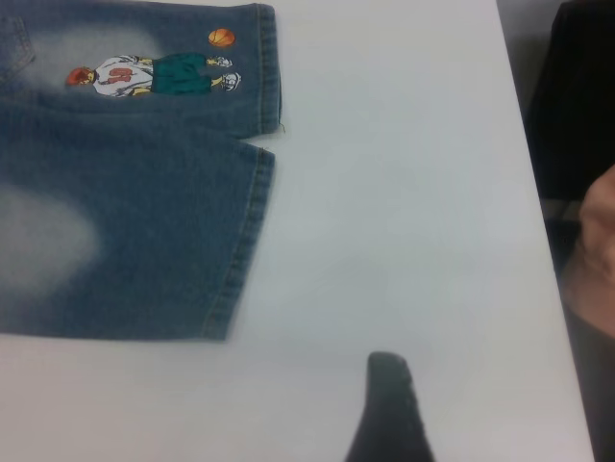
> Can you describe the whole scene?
A blue denim garment with faded patches lies at the left of a white table, and one leg is decorated with a basketball player and a ball. A blurry dark gripper tip pokes in at the bottom. Bare skin, likely part of a person, shows at the right edge next to a dark area.
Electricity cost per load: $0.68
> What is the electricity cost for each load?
$0.68 per load
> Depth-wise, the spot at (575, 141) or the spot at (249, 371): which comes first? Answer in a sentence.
Of the two, the spot at (575, 141) and the spot at (249, 371), the one nearest the camera is the spot at (249, 371).
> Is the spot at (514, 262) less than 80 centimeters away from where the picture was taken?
yep
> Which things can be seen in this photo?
A denim garment with a cartoon basketball player on it, a white table, a dark gripper tip and part of a person's hand or arm.
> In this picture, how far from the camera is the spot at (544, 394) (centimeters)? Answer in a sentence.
By my estimate, the spot at (544, 394) is 42.3 centimeters from the camera.
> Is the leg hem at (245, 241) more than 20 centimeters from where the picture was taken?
yep
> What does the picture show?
A blue denim garment with a basketball-themed decoration lies on a white table, with a dark gripper tip reaching in from the bottom.
